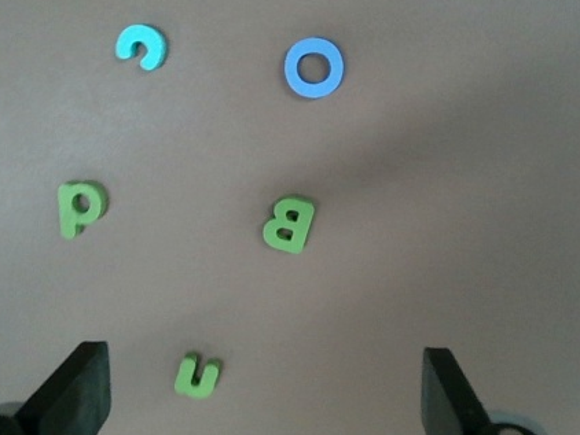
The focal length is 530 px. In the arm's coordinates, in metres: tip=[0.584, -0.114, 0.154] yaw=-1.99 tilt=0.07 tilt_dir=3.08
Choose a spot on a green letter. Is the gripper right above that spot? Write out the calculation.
Green letter: pixel (285, 233)
Going straight down, the gripper lands at: (275, 240)
Gap right in the image ≈ 0.005 m
Gap up in the image ≈ 0.002 m
Image right, in the arm's axes = (cos(yaw), sin(yaw)) = (cos(-1.99), sin(-1.99)) = (-0.407, -0.913)
Image up, in the arm's axes = (-sin(yaw), cos(yaw)) = (0.913, -0.407)
Move = gap right × image right + gap up × image up = 0.005 × (-0.407, -0.913) + 0.002 × (0.913, -0.407) = (0.000, -0.005) m
Target = tip + move = (0.584, -0.114) + (0.000, -0.005) = (0.584, -0.119) m
Distance to move = √(0.000² + (-0.005)²) = 0.005 m
Lined up (within 0.02 m)? 0.005 < 0.02, so yes
